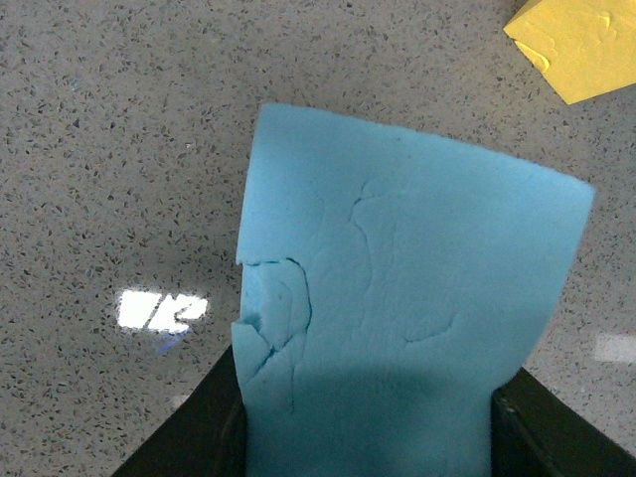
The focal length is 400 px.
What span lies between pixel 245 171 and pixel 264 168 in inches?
5.32

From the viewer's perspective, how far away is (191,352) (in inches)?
7.66

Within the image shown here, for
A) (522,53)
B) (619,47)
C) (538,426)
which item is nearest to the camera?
(538,426)

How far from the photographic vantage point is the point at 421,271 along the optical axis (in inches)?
2.63

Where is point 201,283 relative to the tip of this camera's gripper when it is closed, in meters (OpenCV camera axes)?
(-0.067, 0.001, 0.092)

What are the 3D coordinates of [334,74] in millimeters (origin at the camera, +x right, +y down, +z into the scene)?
(9, -87, 203)

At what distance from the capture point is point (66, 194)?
181 mm

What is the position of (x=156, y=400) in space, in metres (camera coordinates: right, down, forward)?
(-0.079, 0.077, 0.193)

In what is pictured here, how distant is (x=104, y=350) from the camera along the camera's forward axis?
187mm

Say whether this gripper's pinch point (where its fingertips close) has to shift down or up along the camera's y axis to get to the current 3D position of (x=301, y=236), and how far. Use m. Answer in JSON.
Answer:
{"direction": "up", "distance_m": 0.020}

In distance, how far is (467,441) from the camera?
0.07 metres

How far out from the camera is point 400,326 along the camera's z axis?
0.220 ft

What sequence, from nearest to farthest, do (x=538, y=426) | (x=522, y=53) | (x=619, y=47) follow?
(x=538, y=426), (x=619, y=47), (x=522, y=53)

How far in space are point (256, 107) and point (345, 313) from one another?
0.510 feet

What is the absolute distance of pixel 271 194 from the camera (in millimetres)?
66

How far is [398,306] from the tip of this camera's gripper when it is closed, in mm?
36

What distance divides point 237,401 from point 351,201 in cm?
3.9

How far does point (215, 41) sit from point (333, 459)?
0.19 meters

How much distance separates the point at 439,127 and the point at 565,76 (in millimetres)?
73

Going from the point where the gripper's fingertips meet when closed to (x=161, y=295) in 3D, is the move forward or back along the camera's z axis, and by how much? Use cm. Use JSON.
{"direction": "forward", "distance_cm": 8.9}

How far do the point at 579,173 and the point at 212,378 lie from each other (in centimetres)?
24.3

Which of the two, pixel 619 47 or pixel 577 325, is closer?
pixel 619 47

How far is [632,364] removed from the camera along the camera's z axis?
239mm

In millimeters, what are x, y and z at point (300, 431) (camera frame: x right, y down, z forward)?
(-3, 33, 69)

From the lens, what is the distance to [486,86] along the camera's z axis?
0.722 ft

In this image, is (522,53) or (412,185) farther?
(522,53)

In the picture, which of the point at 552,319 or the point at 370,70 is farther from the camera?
the point at 552,319
